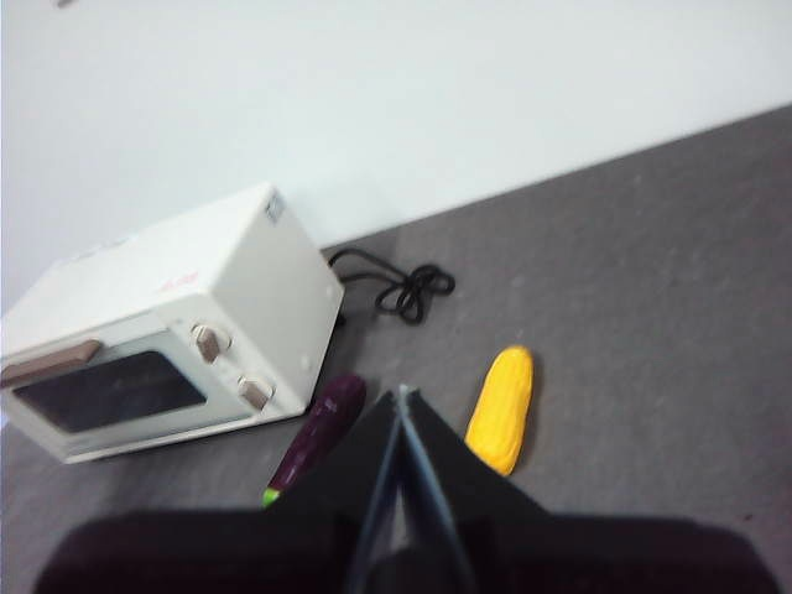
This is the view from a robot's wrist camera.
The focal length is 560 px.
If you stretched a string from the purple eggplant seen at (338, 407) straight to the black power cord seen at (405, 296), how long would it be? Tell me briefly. Roughly 6.8 inches.
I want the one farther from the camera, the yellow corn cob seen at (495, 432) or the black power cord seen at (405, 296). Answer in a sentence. That would be the black power cord.
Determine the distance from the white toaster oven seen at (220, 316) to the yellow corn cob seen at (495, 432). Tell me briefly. Roughly 10.3 inches in a straight line.
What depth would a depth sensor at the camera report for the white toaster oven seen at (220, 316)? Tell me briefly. Estimated at 19.8 inches.
